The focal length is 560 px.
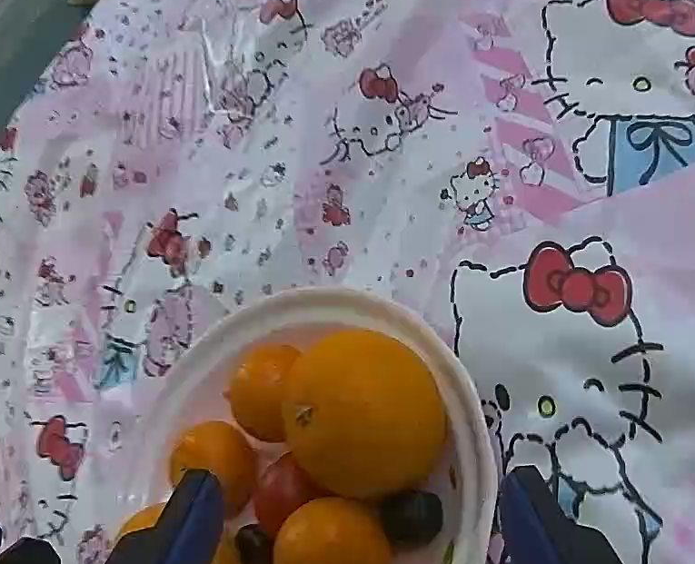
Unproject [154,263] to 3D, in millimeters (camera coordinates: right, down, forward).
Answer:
(-130, -14, 364)

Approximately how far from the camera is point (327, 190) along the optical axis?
0.959ft

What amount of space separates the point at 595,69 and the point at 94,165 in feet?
1.35

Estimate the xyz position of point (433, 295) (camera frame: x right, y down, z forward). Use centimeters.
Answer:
(3.6, 0.6, 23.5)

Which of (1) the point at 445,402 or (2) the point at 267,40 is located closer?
(1) the point at 445,402

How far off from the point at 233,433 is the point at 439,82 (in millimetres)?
214

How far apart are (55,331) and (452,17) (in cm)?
35.3

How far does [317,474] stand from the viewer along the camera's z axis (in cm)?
19.3

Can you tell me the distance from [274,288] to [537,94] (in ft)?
0.54

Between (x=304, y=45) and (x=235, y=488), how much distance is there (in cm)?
30.2

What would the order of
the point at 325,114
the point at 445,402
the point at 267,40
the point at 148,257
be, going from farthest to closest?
the point at 267,40 > the point at 148,257 > the point at 325,114 > the point at 445,402

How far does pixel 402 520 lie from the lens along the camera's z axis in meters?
0.19

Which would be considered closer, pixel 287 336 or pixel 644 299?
pixel 644 299

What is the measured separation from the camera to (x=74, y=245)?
43.9 cm

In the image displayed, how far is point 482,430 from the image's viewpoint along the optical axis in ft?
0.60

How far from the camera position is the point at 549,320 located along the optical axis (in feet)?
0.64

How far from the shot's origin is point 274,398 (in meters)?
0.23

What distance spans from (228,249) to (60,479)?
185mm

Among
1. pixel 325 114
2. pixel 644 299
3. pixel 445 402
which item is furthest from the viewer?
pixel 325 114

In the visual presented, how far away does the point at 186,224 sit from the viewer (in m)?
0.36

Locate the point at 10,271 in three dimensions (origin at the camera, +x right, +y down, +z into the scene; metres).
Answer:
(-0.315, -0.017, 0.458)

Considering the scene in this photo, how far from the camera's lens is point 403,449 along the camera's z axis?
7.28 inches

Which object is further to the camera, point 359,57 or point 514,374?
point 359,57
